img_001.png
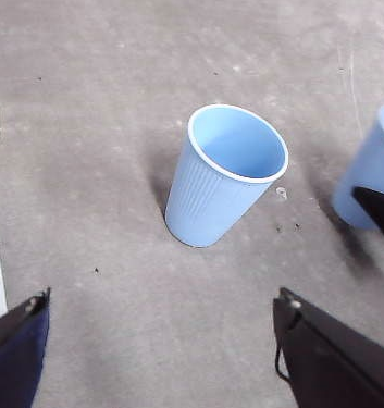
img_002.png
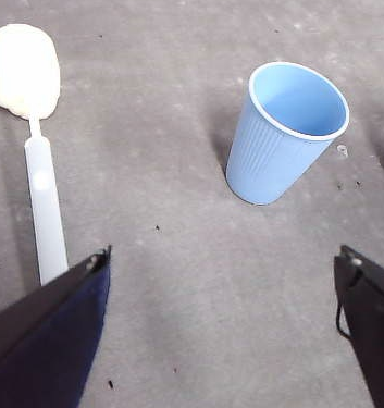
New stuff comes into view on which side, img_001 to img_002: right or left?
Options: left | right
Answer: left
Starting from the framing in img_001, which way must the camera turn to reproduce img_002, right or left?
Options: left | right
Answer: left
